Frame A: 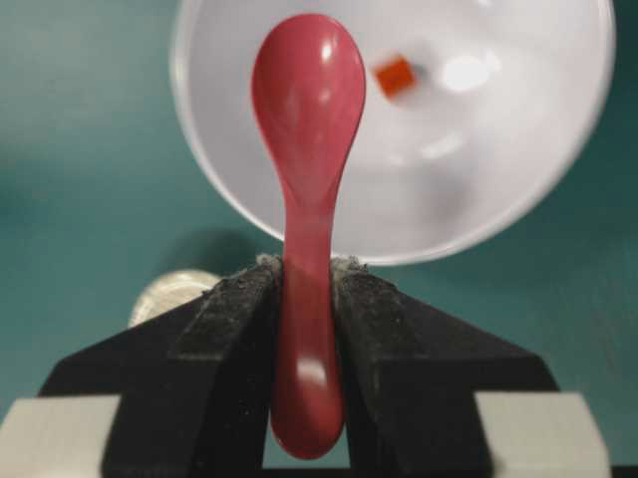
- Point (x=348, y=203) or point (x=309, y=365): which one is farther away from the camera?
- Point (x=348, y=203)
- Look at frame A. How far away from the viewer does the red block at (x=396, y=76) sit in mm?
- 276 millimetres
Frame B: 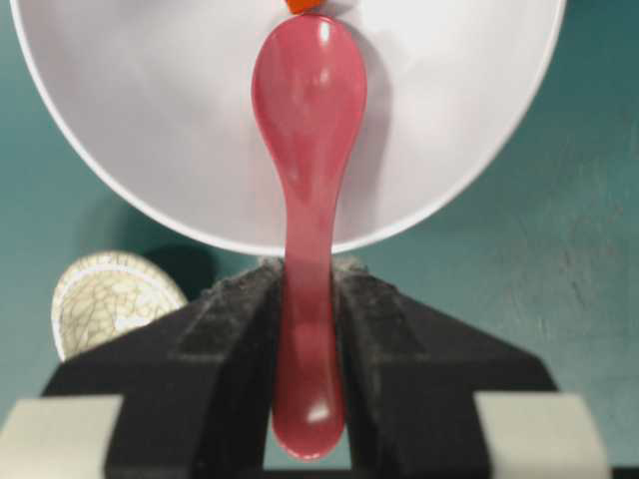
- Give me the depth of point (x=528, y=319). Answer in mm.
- 260 millimetres
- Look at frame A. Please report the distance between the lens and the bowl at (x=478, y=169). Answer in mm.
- 262 millimetres
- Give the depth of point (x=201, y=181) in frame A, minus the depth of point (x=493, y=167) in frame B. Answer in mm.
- 77 millimetres
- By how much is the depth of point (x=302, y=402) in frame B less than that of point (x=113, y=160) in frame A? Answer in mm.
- 180 millimetres
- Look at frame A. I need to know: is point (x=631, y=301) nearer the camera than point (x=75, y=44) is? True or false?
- True
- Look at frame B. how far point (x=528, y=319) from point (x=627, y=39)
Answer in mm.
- 109 millimetres
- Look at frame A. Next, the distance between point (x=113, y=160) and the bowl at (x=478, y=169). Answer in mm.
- 184 millimetres
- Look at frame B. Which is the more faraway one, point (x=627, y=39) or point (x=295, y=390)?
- Point (x=627, y=39)
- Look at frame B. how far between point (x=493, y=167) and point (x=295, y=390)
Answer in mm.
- 132 millimetres
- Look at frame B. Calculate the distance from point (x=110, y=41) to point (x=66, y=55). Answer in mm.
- 17 millimetres
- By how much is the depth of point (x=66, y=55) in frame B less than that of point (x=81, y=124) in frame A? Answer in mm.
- 142 millimetres
